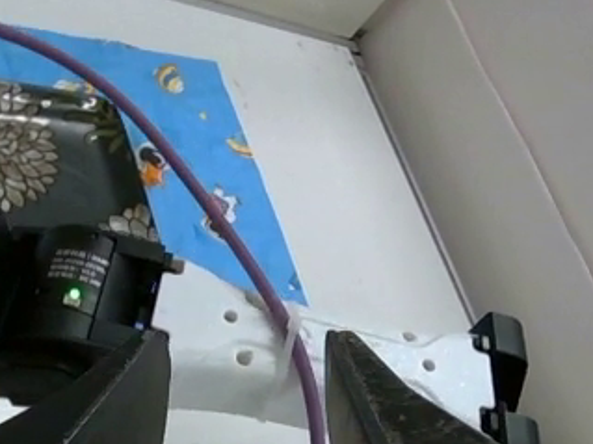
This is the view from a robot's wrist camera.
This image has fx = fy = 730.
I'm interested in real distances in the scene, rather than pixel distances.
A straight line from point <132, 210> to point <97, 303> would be 357 millimeters long.
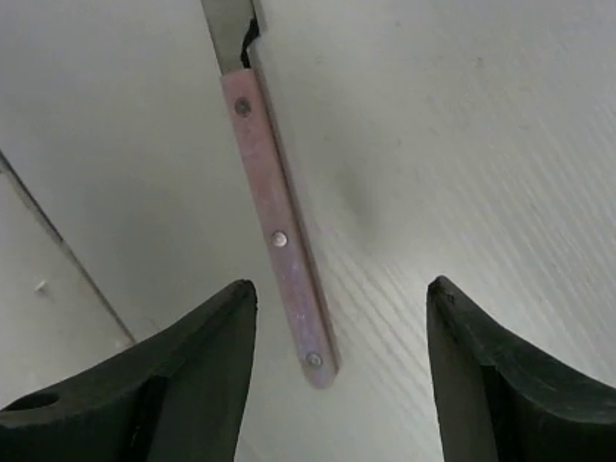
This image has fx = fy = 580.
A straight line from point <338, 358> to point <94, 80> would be 132 millimeters long.
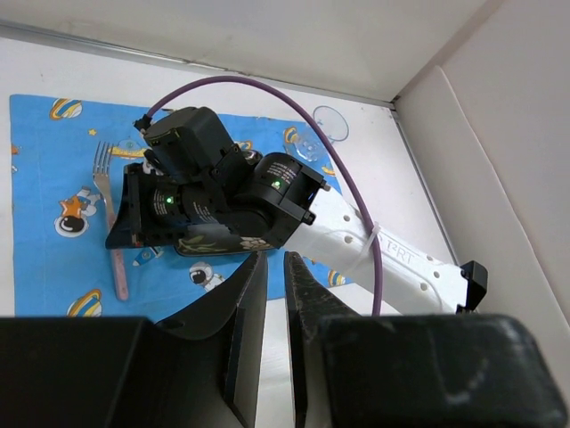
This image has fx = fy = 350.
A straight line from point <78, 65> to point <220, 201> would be 436 millimeters long.
